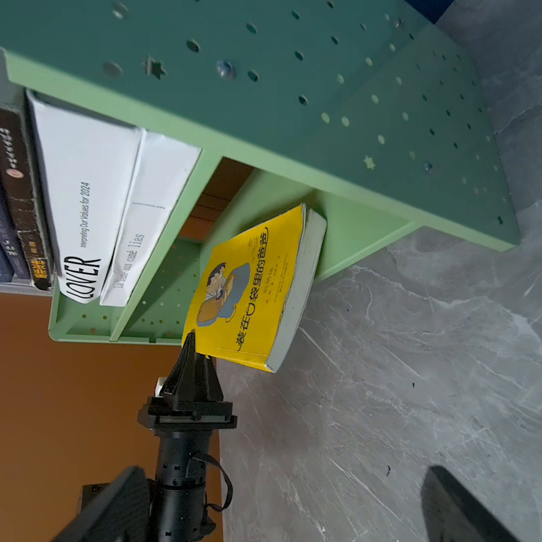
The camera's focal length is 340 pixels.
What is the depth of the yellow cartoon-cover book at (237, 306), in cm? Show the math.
Actual size ≈ 14.6 cm
Edges: (224, 358), (259, 225)
Size in pixels = sqrt((259 - 224)^2 + (358 - 225)^2) = 138 px
Distance = focal length * actual size / size in pixels = 340 * 14.6 / 138 = 36.0 cm
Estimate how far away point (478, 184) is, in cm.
27.0
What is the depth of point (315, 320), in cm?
53.0
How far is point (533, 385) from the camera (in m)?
0.269
